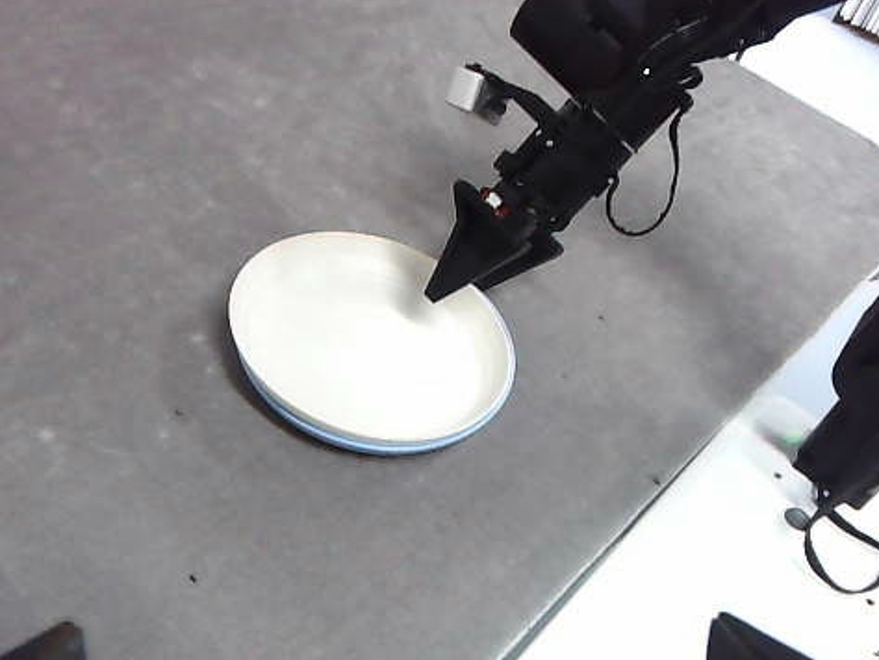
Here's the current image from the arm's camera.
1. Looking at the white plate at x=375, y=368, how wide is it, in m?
0.204 m.
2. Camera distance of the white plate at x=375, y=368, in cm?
59.1 cm.
